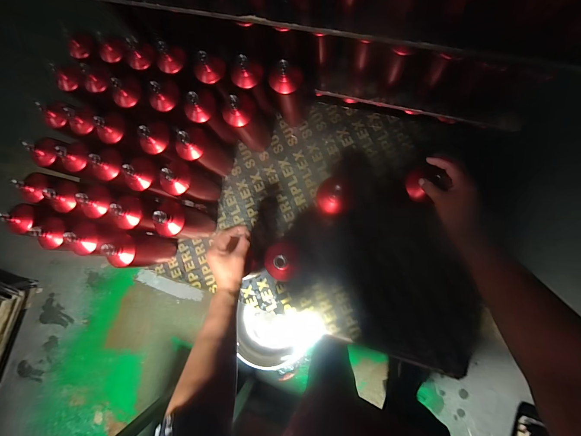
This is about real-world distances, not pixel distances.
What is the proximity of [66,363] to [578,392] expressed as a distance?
5.824 ft

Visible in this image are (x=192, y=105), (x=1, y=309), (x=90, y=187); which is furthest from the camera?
(x=1, y=309)

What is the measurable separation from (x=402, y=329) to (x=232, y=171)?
0.63m

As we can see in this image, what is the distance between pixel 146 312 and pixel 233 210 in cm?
90.1

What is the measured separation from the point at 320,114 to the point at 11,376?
1891 mm

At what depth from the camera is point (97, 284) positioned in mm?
1330

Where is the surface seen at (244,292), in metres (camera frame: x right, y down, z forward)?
(-0.127, 0.204, 0.704)

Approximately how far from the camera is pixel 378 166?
68.3 centimetres

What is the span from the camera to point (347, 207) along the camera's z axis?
71.1cm

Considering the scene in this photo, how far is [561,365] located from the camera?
26.2 centimetres

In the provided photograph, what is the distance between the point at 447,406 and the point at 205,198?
1.23m

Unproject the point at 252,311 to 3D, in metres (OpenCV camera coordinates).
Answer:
(-0.165, 0.403, 1.106)

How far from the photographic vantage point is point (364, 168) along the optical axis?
2.260 feet

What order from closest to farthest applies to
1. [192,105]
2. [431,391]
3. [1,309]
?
1. [192,105]
2. [431,391]
3. [1,309]

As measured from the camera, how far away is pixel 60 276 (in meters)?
1.34

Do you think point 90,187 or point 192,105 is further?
point 90,187

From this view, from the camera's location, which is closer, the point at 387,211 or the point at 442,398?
the point at 387,211

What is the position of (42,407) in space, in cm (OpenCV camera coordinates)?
(-119.6, 91.1, 123.7)

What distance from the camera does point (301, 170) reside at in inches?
28.33

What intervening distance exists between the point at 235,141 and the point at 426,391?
1175 mm

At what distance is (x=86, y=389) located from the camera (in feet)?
4.04

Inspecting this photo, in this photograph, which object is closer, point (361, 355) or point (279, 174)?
point (279, 174)

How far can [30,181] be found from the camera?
0.64 meters
